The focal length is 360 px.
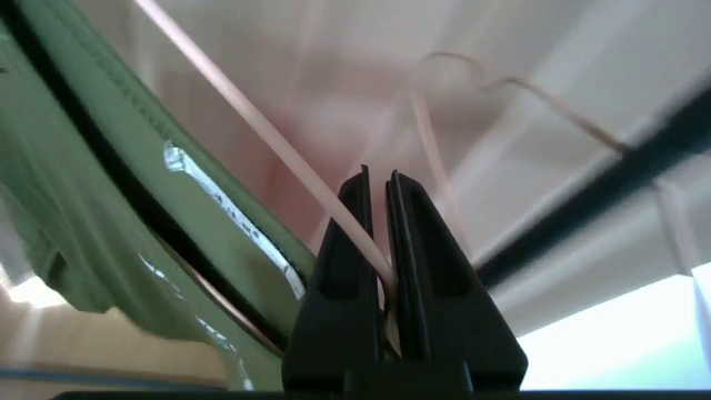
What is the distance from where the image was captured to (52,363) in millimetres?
813

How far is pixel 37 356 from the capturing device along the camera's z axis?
80.7 centimetres
